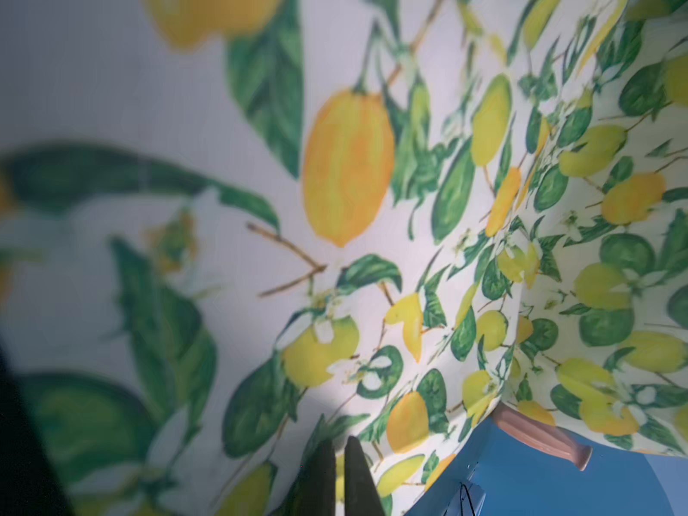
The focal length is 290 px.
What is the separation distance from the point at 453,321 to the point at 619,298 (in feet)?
0.298

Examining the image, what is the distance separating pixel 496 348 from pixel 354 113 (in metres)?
0.147

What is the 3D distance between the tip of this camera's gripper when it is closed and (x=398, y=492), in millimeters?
56

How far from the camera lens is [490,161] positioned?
0.340 ft

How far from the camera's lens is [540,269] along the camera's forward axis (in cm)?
16.4

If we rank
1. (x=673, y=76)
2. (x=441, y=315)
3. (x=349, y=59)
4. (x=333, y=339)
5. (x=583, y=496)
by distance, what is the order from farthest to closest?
(x=583, y=496) > (x=673, y=76) > (x=441, y=315) > (x=333, y=339) > (x=349, y=59)

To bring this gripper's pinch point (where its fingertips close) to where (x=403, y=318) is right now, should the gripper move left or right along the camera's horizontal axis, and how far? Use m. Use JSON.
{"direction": "right", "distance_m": 0.023}

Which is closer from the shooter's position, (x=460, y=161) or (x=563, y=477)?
(x=460, y=161)

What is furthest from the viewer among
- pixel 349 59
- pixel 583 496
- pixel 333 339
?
pixel 583 496

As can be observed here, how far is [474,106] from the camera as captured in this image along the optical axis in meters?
0.085

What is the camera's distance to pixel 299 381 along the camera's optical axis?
7.2 cm

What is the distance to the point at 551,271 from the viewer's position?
16.1cm

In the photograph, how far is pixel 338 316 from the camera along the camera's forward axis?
7.6 cm

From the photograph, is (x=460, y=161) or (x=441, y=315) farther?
(x=441, y=315)

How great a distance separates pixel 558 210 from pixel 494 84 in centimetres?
10.3

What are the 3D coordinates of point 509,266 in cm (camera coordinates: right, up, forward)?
(8.8, -0.5, 15.5)

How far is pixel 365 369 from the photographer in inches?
3.58

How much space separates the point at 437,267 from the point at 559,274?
102 mm

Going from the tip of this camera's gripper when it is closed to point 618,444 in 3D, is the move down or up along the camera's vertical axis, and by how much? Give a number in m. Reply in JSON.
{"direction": "down", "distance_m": 0.032}

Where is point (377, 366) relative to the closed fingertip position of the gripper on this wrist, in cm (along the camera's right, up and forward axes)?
(1.4, 2.3, 0.5)

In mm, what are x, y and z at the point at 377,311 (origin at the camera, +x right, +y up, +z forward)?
(10, -16, 87)

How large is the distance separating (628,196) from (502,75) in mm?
110

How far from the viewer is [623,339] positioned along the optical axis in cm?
14.2

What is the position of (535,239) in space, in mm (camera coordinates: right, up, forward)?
(107, 9, 164)

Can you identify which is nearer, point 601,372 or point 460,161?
point 460,161

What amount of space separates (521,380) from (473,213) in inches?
4.62

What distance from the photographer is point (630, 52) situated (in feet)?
0.467
